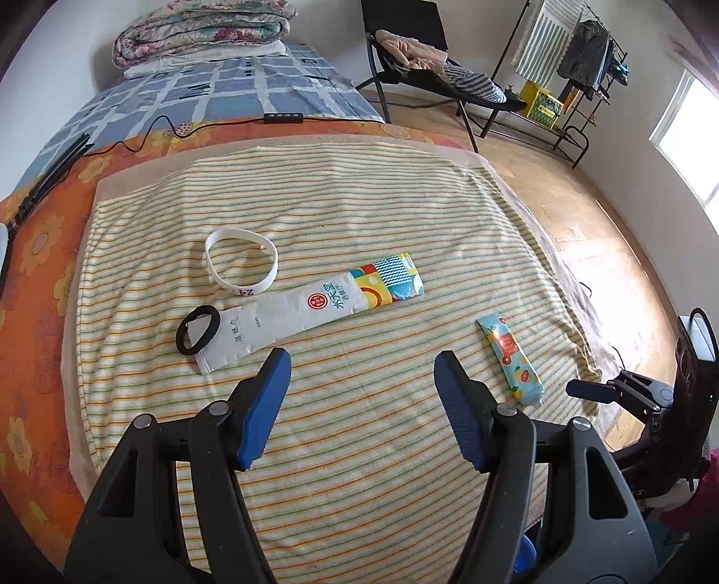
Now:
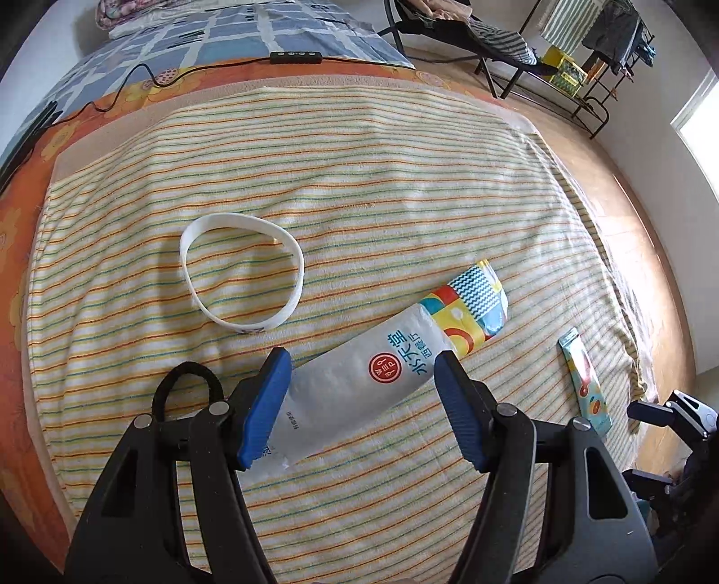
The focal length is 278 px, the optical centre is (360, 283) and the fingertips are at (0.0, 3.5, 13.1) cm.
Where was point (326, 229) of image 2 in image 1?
[294, 240]
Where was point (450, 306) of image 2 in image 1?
[369, 275]
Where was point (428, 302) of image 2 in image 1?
[353, 271]
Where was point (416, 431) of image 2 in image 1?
[346, 364]
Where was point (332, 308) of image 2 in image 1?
[293, 283]
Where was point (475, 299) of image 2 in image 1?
[389, 274]
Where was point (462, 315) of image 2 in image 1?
[376, 282]
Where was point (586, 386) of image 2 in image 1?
[509, 356]
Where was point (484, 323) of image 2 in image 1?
[393, 289]
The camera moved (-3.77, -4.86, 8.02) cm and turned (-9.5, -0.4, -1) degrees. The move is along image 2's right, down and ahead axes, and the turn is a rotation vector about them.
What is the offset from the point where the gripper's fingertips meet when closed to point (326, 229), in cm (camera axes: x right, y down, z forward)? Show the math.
In image 1: (294, 240)
Lens distortion: small
Corrected for the turn = (294, 240) rotated by (9.5, 0.4, 1) degrees = (295, 190)
Shift in y = 190 - 229 = -39 px
Pixels from centre = 190 - 283 = -93 px
Depth = (focal length * move down - pixels from centre * move ahead) / shift = (278 * (-4.86) - (-93) * 8.02) / (-39) = (-1351.08 - (-745.86)) / (-39) = -605.22 / (-39) = 15.5 cm
Right of the camera = (x - centre x) * depth / focal length = (326 - 360) * 15.5 / 278 = -1.9 cm
Down from the camera = (y - centre y) * depth / focal length = (229 - 283) * 15.5 / 278 = -3.0 cm
Offset = (right, down, depth) - fingertips = (-1.9, -3.0, 15.5) - (0.0, 3.5, 13.1) = (-1.9, -6.5, 2.4) cm
Between the fingers? no
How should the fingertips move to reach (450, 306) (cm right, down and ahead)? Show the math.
In image 1: (369, 275)
Lens distortion: small
Corrected for the turn = (369, 275) rotated by (9.5, 0.4, 1) degrees = (372, 228)
Shift in x = 372 - 450 = -78 px
Pixels from centre = 372 - 360 = 12 px
Depth = (focal length * move right - pixels from centre * move ahead) / shift = (278 * (-3.77) - 12 * 8.02) / (-78) = (-1048.06 - 96.24) / (-78) = -1144.3 / (-78) = 14.7 cm
Right of the camera ~ 5.0 cm
Down from the camera ~ 1.3 cm
Offset = (right, down, depth) - fingertips = (5.0, 1.3, 14.7) - (0.0, 3.5, 13.1) = (5.0, -2.2, 1.6) cm
Between the fingers? no
